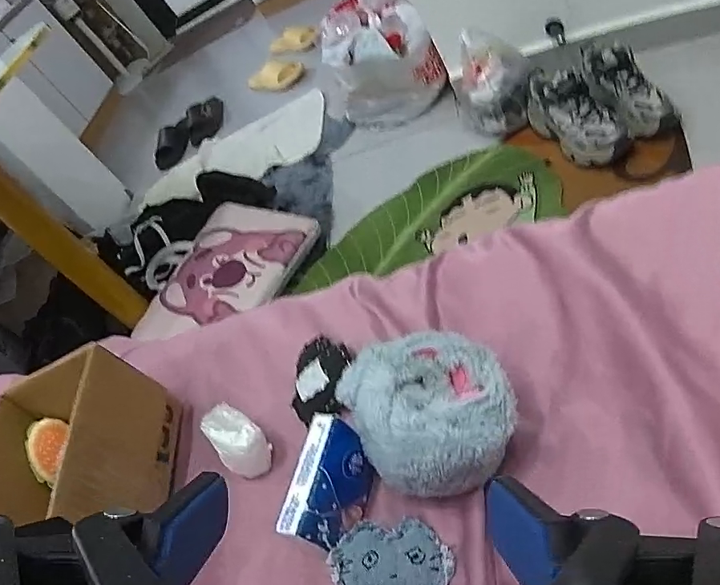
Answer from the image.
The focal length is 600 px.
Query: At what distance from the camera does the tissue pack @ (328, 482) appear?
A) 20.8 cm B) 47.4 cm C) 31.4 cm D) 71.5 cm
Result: C
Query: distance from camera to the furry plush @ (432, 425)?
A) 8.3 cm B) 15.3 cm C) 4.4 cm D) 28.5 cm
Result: D
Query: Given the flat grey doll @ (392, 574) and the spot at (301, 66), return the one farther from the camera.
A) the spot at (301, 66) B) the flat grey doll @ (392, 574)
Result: A
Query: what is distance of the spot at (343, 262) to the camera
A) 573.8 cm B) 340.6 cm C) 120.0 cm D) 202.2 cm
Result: C
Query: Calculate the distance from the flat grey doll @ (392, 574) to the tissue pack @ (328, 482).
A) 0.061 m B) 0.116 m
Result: A
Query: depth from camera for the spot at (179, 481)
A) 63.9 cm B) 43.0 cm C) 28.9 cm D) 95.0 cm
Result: B
